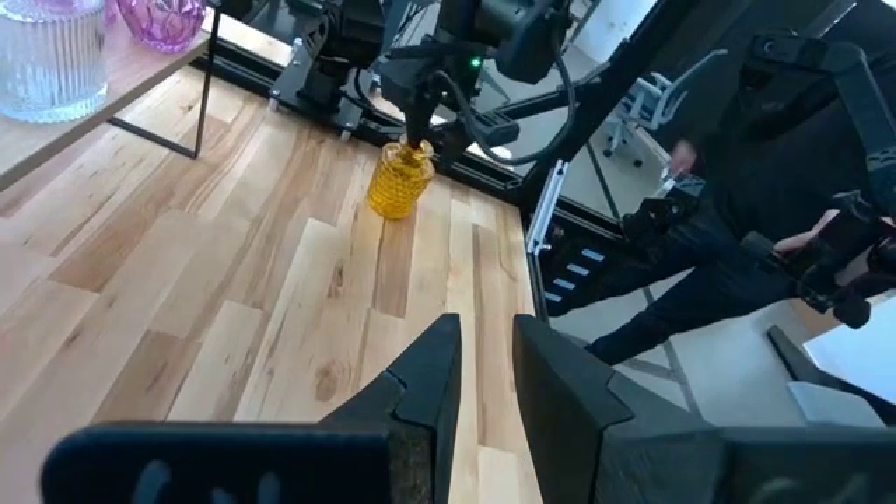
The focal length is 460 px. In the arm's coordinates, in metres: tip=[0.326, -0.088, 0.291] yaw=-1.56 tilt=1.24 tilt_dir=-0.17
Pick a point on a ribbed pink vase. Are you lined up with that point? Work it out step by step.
Ribbed pink vase: at (163, 21)
Spot straight below the gripper: below the image
Gap right in the image ~ -0.208 m
Gap up in the image ~ 0.316 m
Image right, in the arm's axes = (cos(yaw), sin(yaw)) = (cos(-1.56), sin(-1.56)) = (0.011, -1.000)
Image up, in the arm's axes = (-sin(yaw), cos(yaw)) = (1.000, 0.011)
Move = gap right * image right + gap up * image up = -0.208 * (0.011, -1.000) + 0.316 * (1.000, 0.011) = (0.314, 0.211) m
Goal = tip + move = (0.326, -0.088) + (0.314, 0.211) = (0.640, 0.123) m
Length of the move = sqrt(0.314**2 + 0.211**2) = 0.378 m
Lined up (within 0.02 m)? 0.378 >= 0.02, so no
